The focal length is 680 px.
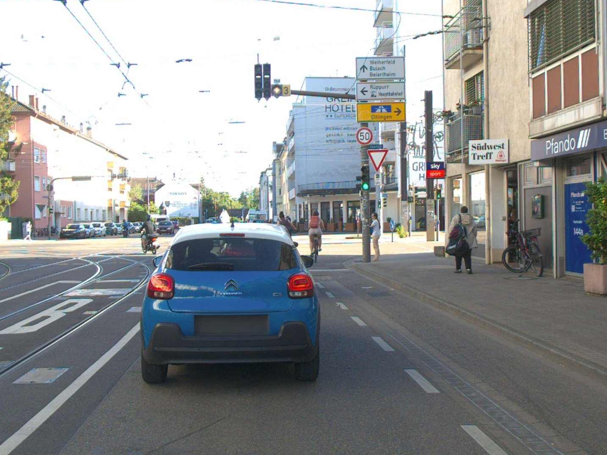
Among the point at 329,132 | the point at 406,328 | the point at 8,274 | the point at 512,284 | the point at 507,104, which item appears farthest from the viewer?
the point at 329,132

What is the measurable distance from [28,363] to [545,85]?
1119cm

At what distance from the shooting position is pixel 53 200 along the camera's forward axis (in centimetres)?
7550

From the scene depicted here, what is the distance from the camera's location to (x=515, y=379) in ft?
21.6

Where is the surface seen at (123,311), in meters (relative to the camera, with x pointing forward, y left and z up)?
(11.60, 3.05, -1.35)

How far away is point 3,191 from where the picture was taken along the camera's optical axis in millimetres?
59545

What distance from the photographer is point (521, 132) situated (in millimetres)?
16785

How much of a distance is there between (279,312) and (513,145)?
42.2 ft

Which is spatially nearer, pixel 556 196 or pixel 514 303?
pixel 514 303

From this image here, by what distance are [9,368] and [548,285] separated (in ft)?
32.5

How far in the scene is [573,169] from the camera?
1480 cm

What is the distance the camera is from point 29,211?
6862 cm

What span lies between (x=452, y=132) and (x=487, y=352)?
1354cm

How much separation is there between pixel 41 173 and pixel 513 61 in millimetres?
63362

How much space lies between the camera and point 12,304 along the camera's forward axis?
41.7 feet

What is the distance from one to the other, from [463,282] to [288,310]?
9269mm

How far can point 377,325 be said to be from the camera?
10.2 meters

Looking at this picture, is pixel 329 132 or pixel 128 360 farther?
pixel 329 132

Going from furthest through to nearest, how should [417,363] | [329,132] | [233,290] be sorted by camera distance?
[329,132], [417,363], [233,290]

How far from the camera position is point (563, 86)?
13.2 metres

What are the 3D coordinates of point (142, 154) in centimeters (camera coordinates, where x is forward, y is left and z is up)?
(4096, 968, 418)

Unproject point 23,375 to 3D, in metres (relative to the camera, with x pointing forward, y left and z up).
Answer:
(6.86, 2.80, -1.42)
